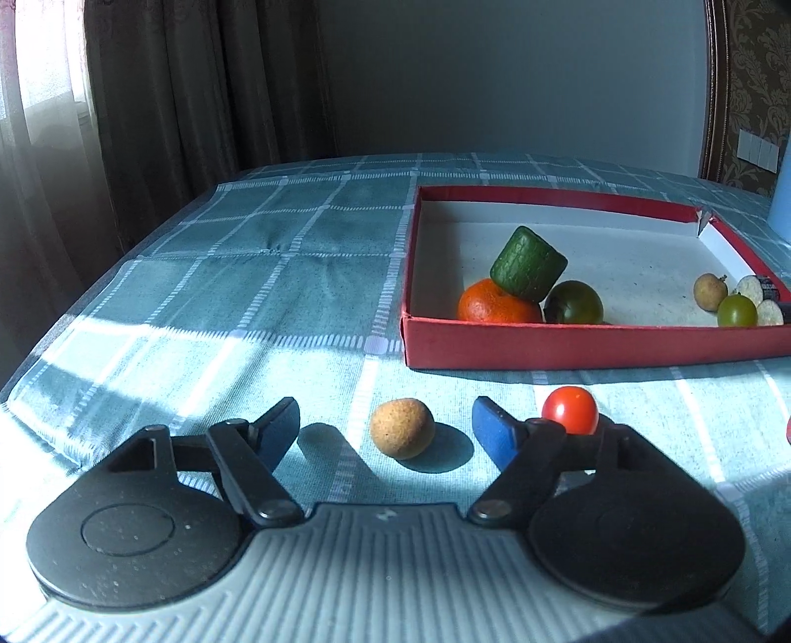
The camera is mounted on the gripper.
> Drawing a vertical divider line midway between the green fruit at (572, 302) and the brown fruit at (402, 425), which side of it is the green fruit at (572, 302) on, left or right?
right
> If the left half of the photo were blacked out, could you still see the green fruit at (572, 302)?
yes
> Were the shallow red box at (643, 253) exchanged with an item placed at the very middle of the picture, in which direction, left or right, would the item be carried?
right
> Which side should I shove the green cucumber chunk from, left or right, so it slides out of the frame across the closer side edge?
left
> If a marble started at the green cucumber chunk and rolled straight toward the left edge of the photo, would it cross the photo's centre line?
yes
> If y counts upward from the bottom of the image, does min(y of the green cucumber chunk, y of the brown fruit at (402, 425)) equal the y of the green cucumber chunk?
no
